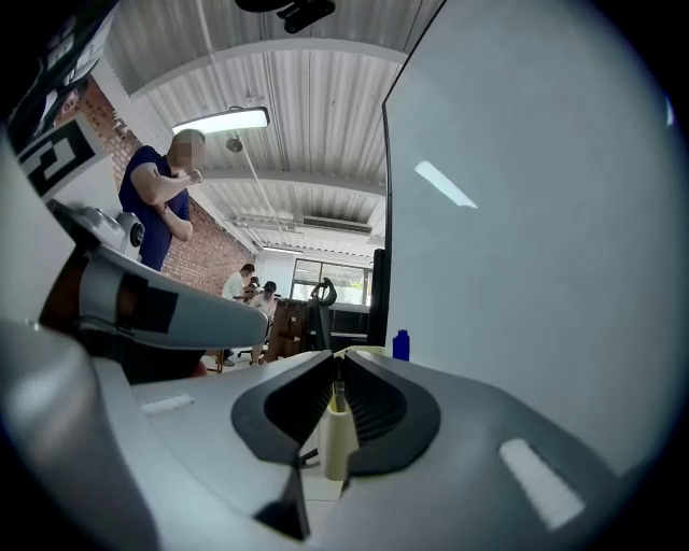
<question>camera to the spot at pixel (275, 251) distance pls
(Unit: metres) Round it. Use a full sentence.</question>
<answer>Measured from the camera, the spot at pixel (275, 251) is 4.2 m away.</answer>
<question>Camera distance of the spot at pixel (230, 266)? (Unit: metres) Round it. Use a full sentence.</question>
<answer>Relative to the camera, the spot at pixel (230, 266) sits at a depth of 3.5 m.</answer>
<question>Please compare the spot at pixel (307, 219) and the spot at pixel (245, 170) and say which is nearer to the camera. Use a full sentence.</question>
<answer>In the comparison between the spot at pixel (307, 219) and the spot at pixel (245, 170), the closer to the camera is the spot at pixel (245, 170).</answer>
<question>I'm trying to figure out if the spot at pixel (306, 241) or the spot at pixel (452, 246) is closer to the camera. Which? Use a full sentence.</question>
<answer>From the camera's viewpoint, the closer of the spot at pixel (306, 241) and the spot at pixel (452, 246) is the spot at pixel (452, 246).</answer>
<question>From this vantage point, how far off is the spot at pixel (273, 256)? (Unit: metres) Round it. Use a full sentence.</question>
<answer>The spot at pixel (273, 256) is at a depth of 4.2 m.</answer>
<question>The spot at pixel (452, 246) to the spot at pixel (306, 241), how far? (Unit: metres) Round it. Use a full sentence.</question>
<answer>The segment joining the spot at pixel (452, 246) and the spot at pixel (306, 241) has a length of 4.1 m.</answer>
